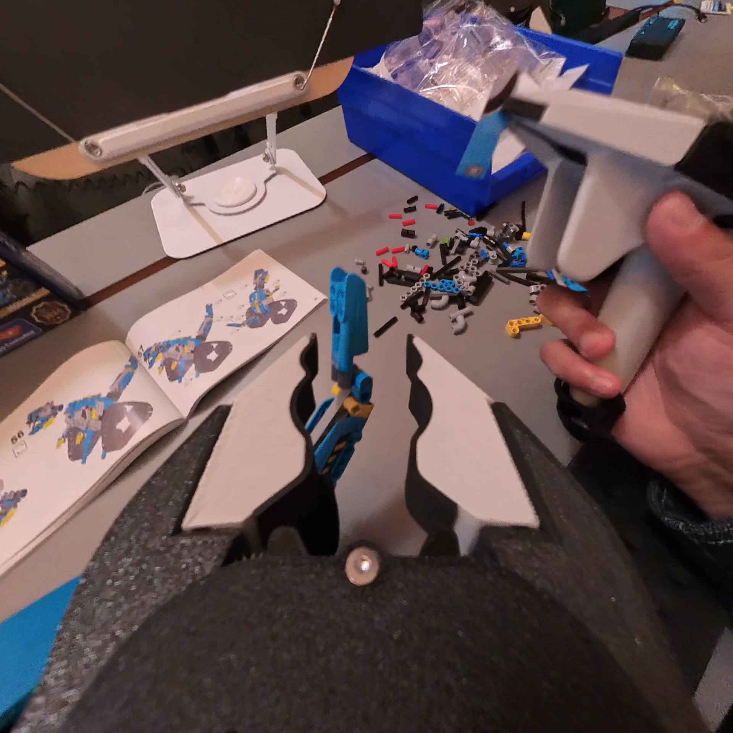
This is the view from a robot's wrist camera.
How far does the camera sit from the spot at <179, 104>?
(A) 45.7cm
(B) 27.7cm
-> B
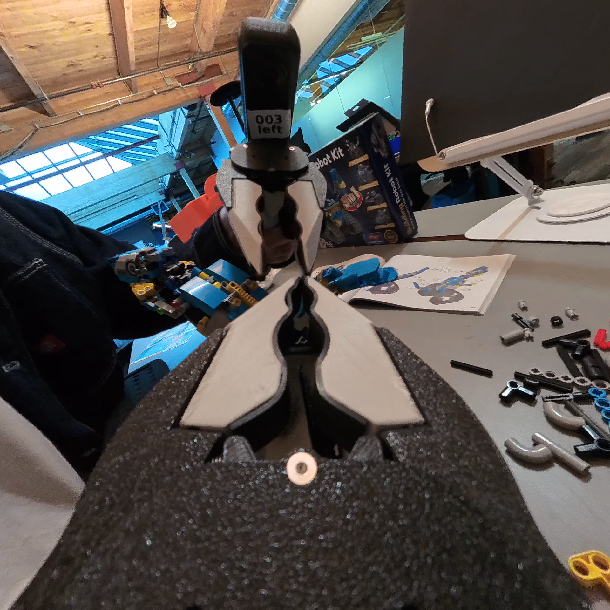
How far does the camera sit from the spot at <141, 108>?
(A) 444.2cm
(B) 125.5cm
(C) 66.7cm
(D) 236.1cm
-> A
